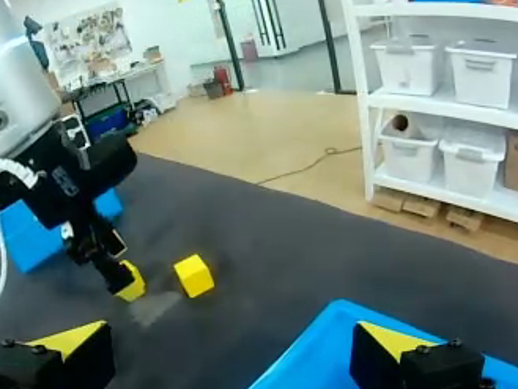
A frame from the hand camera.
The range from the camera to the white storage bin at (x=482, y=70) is 91.4 centimeters.
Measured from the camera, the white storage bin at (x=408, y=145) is 130.8 centimeters away.
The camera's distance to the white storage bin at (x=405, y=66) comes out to 117.7 centimeters.
